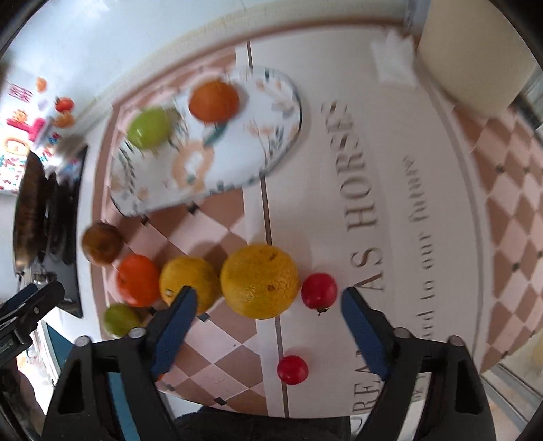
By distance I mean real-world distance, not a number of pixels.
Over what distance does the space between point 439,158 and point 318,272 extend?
176 millimetres

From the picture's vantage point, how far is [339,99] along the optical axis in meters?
0.202

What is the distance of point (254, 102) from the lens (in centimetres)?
21.8

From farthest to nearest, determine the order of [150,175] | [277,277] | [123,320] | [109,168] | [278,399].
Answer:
[109,168] > [150,175] > [123,320] > [278,399] > [277,277]

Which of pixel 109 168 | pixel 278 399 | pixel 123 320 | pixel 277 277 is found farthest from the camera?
pixel 109 168

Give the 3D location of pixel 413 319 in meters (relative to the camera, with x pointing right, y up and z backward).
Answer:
(0.135, -0.091, -0.153)

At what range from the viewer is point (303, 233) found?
0.193 m

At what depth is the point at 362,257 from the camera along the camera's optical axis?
6.94 inches

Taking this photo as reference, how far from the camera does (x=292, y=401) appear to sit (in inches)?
6.62

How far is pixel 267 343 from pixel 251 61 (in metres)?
0.352

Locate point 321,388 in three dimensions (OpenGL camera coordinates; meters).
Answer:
(0.052, -0.169, -0.164)

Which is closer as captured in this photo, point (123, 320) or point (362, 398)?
point (362, 398)

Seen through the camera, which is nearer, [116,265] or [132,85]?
[116,265]

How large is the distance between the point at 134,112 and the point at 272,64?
26.2 centimetres

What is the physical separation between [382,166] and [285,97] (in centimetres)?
11.9

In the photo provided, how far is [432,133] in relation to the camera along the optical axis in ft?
0.556

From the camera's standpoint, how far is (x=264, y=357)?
0.184 metres

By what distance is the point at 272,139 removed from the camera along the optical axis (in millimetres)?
203

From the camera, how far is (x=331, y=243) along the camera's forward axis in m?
0.185

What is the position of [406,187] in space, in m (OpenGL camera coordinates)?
(0.127, 0.032, -0.173)

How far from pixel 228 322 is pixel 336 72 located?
0.312 meters

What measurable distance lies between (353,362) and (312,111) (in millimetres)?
259

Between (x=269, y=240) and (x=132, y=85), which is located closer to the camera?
(x=269, y=240)
